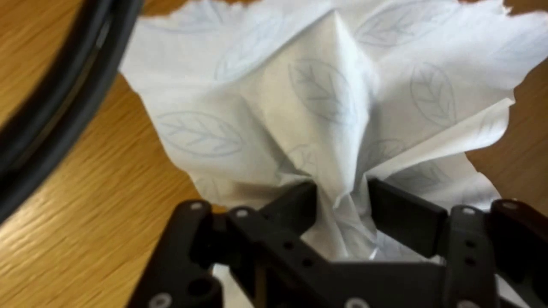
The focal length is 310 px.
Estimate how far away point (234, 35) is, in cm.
13.9
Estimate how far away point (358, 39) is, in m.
0.14
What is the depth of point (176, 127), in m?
0.14
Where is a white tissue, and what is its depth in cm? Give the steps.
Location: (337, 92)
Opposite edges: (156, 129), (504, 129)
Size in pixels = 504 - 156 = 348 px
Real size: about 16.1 cm
Depth = focal length * real size / size in pixels = 310 * 16.1 / 348 = 14.3 cm
